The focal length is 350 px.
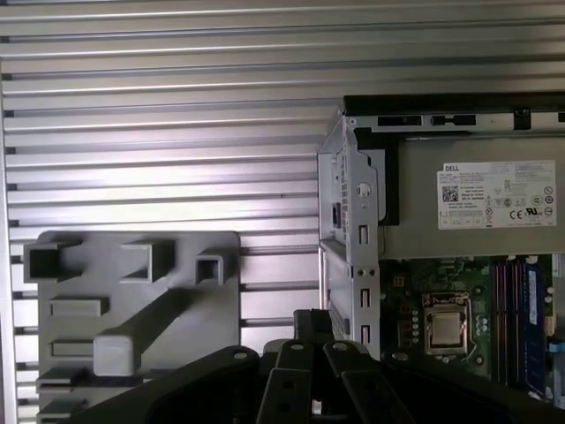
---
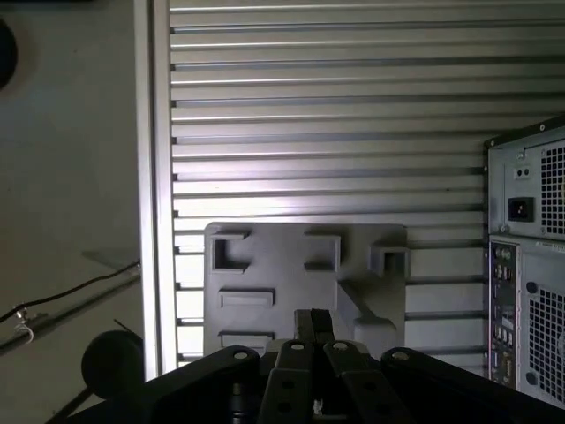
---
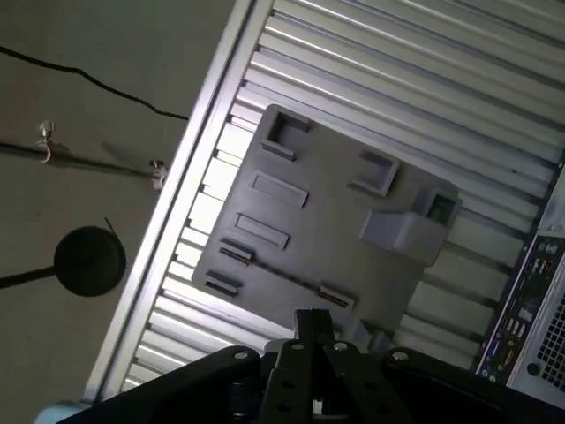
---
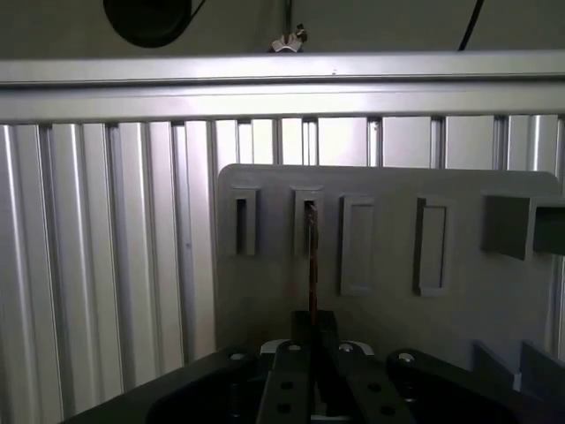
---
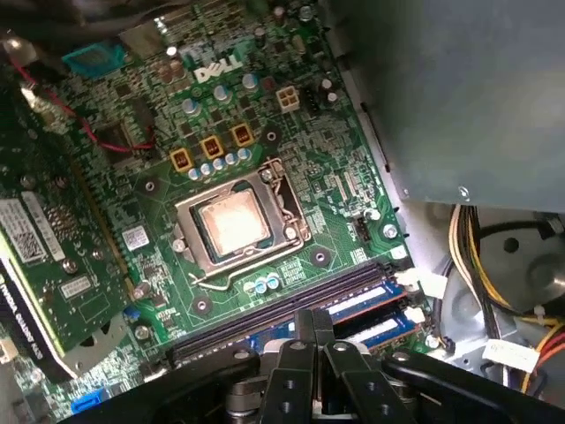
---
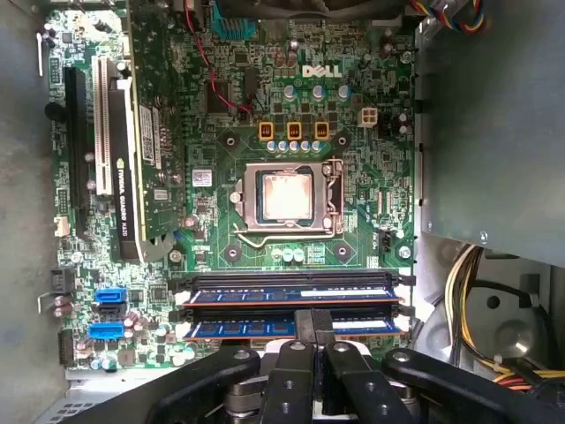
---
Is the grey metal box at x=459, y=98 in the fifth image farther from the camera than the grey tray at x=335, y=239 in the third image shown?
no
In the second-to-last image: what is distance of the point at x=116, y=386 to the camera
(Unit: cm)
around 20.6 centimetres
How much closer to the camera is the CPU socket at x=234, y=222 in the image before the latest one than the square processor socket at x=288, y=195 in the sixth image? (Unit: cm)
3.7 centimetres
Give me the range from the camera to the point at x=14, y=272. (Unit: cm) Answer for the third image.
around 118.6 centimetres
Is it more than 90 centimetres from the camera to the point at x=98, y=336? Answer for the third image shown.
yes
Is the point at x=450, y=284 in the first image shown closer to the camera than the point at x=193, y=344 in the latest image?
no
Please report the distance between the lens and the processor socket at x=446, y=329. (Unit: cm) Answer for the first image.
around 36.5 centimetres
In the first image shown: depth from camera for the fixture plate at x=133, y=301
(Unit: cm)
around 37.2 centimetres
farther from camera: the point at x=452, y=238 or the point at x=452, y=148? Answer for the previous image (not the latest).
the point at x=452, y=238
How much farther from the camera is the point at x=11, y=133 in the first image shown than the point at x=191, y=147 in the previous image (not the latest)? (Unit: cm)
18.0 centimetres
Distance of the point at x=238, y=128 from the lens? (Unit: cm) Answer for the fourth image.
around 21.0 centimetres
